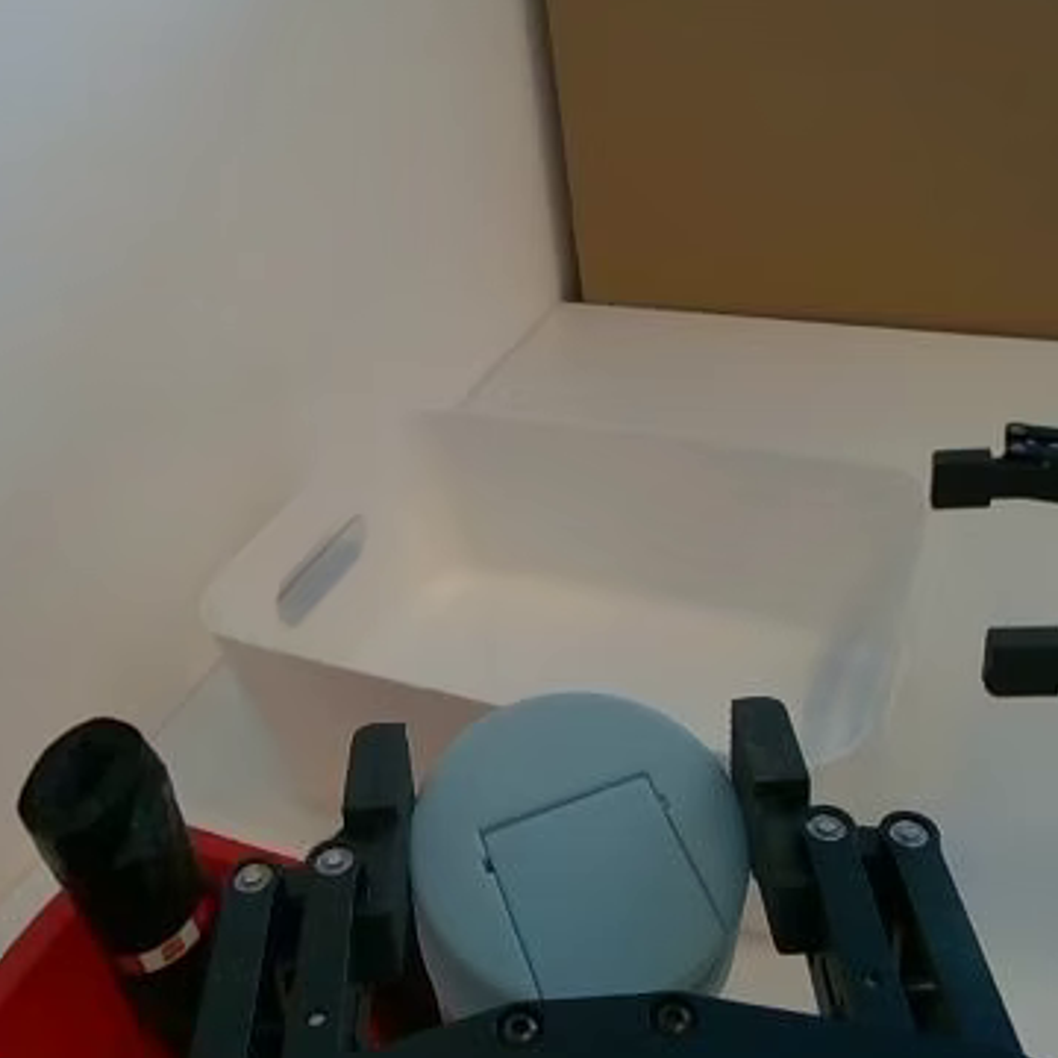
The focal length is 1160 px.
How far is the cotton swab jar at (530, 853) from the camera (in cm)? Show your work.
Physical span ≈ 4.7 cm
Edge pixels: (413, 866), (740, 832)
Apparent span = √((740 - 413)² + (866 - 832)²) = 329 px
Depth = focal length × physical span / apparent span = 1160 × 4.7 / 329 = 16.6 cm
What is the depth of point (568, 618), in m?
0.645
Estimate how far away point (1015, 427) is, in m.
0.364
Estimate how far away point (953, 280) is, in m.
0.878
